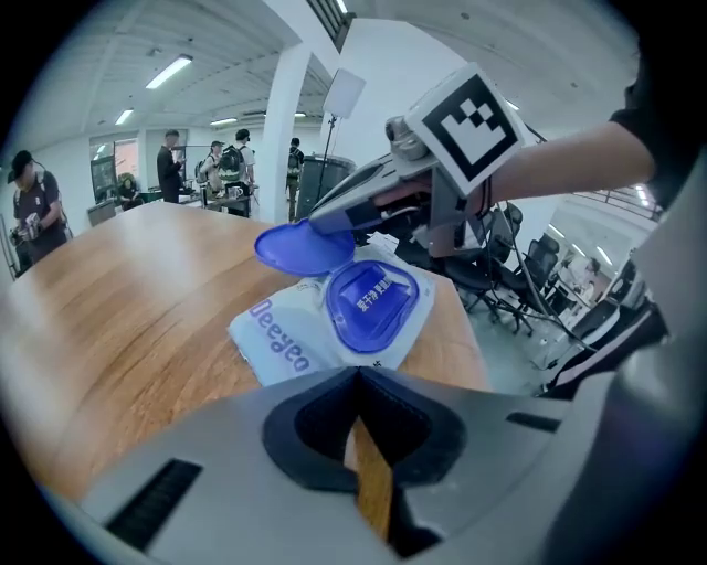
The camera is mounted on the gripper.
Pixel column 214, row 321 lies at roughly 0.119 metres from the camera.
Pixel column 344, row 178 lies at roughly 1.678 metres from the camera.
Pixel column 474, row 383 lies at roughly 0.130 metres from the camera.
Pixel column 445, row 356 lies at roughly 0.149 metres from the camera.
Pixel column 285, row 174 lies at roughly 1.746 metres from the camera.
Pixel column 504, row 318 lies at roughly 1.774 metres from the camera.
